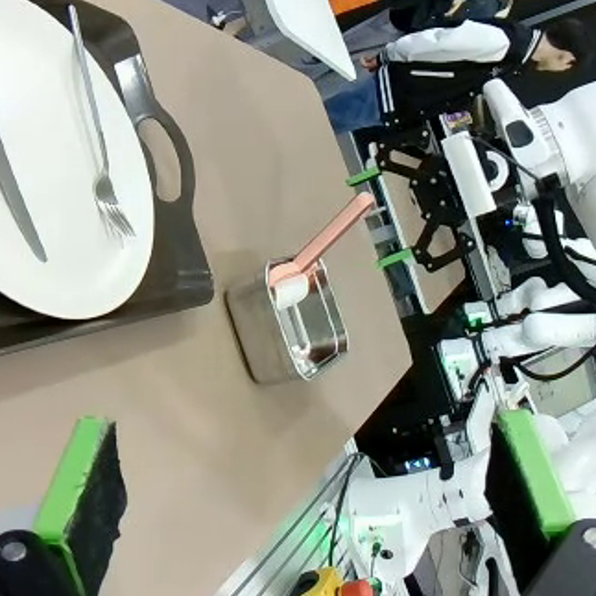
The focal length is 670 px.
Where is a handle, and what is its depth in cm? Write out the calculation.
Location: (362, 202)
Endpoints: (297, 267), (370, 194)
Size in pixels = √((370 − 297)² + (267 − 194)²) = 103 px
Real size ≈ 10.8 cm
Distance = focal length × real size / size in pixels = 670 × 10.8 / 103 = 70.3 cm
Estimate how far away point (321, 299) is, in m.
0.798
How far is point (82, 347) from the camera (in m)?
0.455
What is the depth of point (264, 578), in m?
0.811
